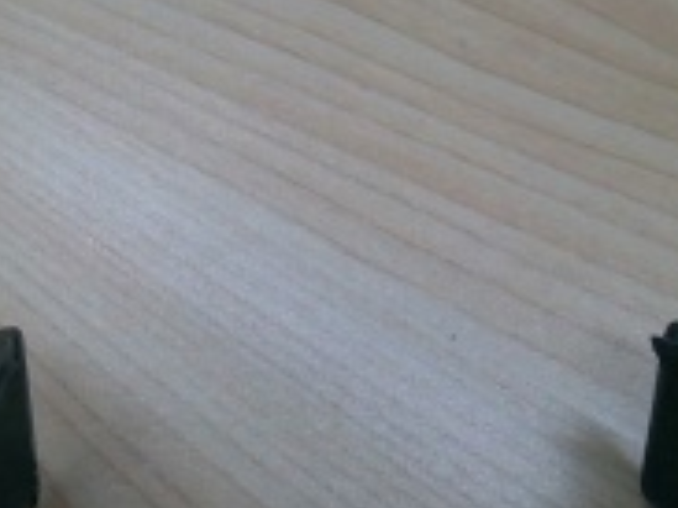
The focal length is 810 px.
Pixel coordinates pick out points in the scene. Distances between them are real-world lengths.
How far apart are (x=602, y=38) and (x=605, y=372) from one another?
0.07m

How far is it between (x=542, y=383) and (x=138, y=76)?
83mm

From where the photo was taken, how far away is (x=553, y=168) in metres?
0.13

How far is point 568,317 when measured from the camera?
0.12m

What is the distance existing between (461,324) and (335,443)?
0.03 meters

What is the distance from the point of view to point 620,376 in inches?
4.42

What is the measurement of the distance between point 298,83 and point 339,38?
1.3 centimetres

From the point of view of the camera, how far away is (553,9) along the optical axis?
15.3cm

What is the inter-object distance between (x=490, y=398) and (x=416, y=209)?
1.27 inches

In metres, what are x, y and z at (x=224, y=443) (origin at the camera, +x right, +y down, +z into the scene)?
(-0.015, 0.025, 0.103)

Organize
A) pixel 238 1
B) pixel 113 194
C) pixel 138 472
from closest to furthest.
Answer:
pixel 138 472
pixel 113 194
pixel 238 1

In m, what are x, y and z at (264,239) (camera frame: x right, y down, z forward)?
(-0.011, -0.002, 0.121)

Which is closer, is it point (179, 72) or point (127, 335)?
point (127, 335)

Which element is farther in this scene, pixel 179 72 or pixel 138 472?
pixel 179 72

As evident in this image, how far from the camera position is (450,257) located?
0.398 ft

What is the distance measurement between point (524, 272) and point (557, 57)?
46 mm

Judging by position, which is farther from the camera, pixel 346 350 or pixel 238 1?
pixel 238 1

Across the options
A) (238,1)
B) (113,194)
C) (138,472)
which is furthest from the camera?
(238,1)

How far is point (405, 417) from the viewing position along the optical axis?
107mm

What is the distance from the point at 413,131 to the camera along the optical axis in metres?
0.14

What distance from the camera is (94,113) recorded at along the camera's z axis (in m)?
0.13

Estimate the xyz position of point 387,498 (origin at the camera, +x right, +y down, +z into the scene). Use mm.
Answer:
(6, 31, 100)

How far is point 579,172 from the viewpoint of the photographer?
13.2cm
